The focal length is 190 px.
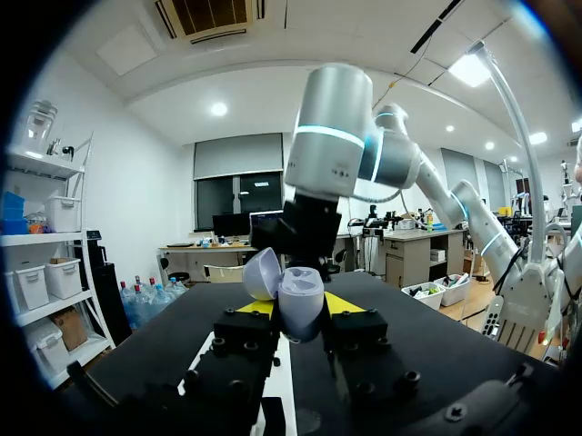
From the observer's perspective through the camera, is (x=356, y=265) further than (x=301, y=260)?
Yes

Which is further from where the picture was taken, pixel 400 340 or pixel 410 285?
pixel 410 285

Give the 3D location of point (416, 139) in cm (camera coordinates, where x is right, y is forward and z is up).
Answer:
(227.4, 296.4, 160.4)

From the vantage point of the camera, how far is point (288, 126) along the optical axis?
108.09 inches

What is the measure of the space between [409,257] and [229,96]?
258.3cm

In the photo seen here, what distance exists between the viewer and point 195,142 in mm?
2789

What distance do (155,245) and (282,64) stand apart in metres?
2.713

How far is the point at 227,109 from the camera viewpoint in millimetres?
2032

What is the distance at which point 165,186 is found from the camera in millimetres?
2398

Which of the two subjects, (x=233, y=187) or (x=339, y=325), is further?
(x=233, y=187)

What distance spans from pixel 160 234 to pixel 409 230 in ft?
11.430

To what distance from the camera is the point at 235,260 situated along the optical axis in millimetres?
2797

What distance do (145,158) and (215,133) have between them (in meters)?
1.217

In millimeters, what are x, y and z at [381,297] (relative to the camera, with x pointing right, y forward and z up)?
(219, 453, -203)

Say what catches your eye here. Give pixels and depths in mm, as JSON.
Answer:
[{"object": "case", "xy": [301, 301], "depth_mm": 93}]

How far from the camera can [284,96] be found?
1944 mm

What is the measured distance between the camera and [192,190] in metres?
2.888

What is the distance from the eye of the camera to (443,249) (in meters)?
1.730
